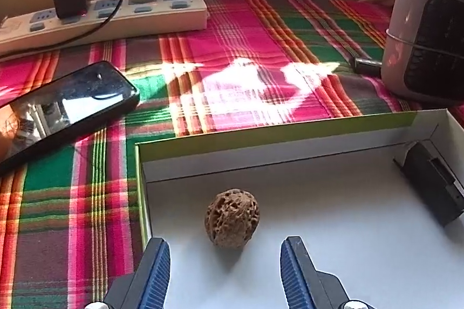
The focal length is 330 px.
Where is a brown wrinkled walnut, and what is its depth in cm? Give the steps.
Position in the image: (232, 217)
Edge pixels: (217, 247), (245, 191)
Span in pixels = √((245 − 217)² + (247 − 191)²) = 63 px
Real span ≈ 3.2 cm
Depth = focal length × real span ÷ span in pixels = 330 × 3.2 ÷ 63 = 16.8 cm
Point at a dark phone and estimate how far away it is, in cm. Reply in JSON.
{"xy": [46, 119], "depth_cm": 22.8}
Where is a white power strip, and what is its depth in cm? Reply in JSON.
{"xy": [152, 21], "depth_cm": 33.0}
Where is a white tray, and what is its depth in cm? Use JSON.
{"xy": [390, 253], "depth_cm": 18.0}
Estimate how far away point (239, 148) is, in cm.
20.3
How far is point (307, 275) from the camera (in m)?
0.092
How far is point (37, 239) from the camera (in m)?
0.175
